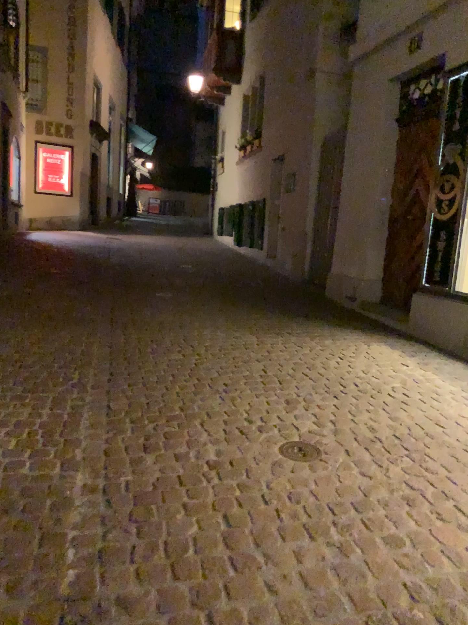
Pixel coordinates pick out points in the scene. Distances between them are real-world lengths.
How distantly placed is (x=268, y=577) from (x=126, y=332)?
2.92 meters

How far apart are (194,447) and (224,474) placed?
11.0 inches

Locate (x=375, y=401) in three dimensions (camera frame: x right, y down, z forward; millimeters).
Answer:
(850, 531, 3106)

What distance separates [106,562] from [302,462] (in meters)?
0.99

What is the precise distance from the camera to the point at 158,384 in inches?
128

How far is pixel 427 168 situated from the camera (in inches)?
182

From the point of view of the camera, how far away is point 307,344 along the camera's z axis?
4204 millimetres

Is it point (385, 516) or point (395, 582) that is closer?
point (395, 582)

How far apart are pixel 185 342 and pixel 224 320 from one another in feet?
2.63

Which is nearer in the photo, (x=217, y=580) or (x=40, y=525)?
(x=217, y=580)

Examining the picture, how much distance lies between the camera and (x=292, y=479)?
2.20 m

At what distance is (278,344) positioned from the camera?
4164mm

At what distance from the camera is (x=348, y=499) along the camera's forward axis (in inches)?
81.6

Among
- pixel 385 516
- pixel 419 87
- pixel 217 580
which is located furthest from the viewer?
pixel 419 87

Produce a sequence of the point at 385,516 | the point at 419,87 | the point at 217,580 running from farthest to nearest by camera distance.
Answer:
1. the point at 419,87
2. the point at 385,516
3. the point at 217,580

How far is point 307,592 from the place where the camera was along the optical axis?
1.59 meters

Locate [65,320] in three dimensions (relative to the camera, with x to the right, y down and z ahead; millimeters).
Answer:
(-1468, 68, 4494)

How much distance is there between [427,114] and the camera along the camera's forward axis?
4.65 m

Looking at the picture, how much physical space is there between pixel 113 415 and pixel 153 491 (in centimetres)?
77

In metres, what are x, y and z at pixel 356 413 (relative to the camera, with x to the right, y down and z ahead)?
(0.69, 0.57, 2.91)

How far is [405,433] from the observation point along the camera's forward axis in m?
2.70

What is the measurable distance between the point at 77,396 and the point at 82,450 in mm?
651

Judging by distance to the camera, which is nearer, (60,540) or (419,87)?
(60,540)
